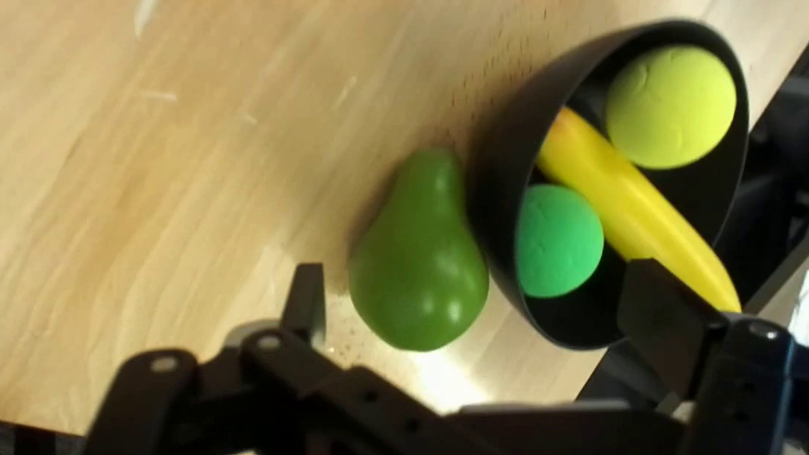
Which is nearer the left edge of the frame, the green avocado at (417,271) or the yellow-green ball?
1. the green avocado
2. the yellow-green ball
1. the green avocado
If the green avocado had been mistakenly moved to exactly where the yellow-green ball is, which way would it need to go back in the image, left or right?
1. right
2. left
2. left
